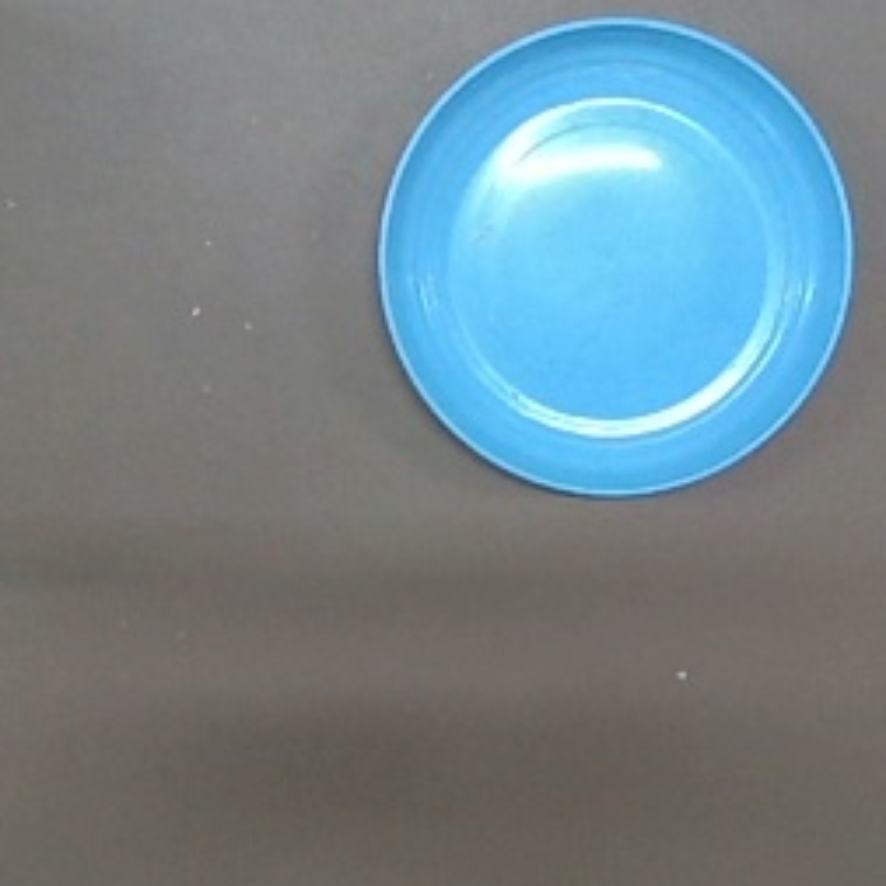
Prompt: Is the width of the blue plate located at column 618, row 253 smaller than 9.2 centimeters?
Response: no

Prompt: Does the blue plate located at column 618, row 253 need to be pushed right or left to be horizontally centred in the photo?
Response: left

